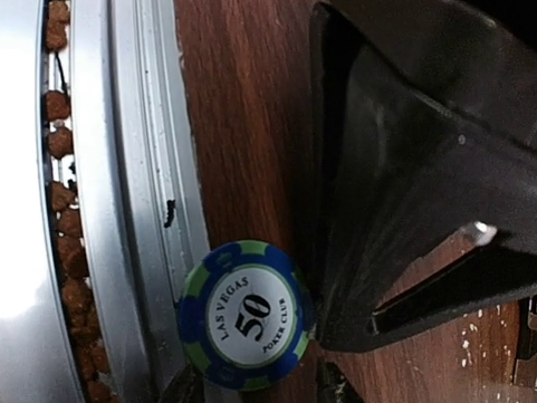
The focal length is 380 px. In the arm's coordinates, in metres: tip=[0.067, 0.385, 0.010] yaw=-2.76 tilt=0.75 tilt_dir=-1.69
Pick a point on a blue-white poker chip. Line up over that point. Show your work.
Blue-white poker chip: pixel (246, 317)
Spot straight below the gripper: (259, 381)
Offset right in the picture: about -0.006 m
Offset up in the picture: about 0.020 m
Picture right, in the arm's axes = (cos(yaw), sin(yaw)) = (cos(-2.76), sin(-2.76)) = (-0.928, -0.372)
Picture up, in the arm's axes = (-sin(yaw), cos(yaw)) = (0.372, -0.928)
Move = offset right * picture right + offset up * picture up = -0.006 * (-0.928, -0.372) + 0.020 * (0.372, -0.928) = (0.013, -0.016) m
New position = tip + move = (0.067, 0.385) + (0.013, -0.016) = (0.080, 0.369) m
Distance to move = sqrt(0.013^2 + (-0.016)^2) = 0.021 m
Lined up already (within 0.02 m)? 0.021 >= 0.02, so no
